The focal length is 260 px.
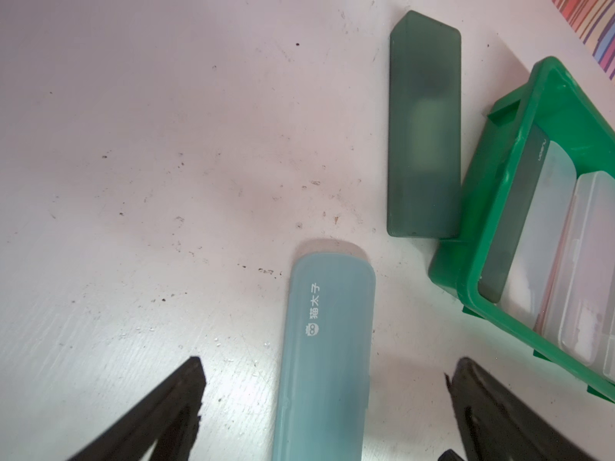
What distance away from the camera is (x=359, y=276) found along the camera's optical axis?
213mm

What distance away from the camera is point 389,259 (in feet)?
0.807

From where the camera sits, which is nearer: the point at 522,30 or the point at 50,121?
the point at 50,121

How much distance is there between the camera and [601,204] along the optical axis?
0.284m

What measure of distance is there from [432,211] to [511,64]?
23.7 centimetres

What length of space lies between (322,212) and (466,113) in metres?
0.206

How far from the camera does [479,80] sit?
0.285 metres

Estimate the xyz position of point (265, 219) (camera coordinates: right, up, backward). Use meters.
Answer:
(-0.033, 0.009, -0.213)

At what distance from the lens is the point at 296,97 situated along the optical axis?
0.729 feet

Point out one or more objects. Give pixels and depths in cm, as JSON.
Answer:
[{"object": "blue pencil case", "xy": [328, 359], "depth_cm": 20.7}]

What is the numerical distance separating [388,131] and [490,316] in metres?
0.179

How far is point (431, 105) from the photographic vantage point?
239 mm

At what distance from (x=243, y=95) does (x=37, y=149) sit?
5.28 inches

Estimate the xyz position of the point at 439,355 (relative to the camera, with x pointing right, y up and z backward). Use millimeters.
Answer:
(138, -122, -260)

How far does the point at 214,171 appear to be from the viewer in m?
0.203

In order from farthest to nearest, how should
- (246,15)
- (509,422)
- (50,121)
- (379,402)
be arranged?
(379,402) > (246,15) > (50,121) > (509,422)

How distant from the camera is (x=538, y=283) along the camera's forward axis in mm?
274

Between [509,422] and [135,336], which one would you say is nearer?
[509,422]
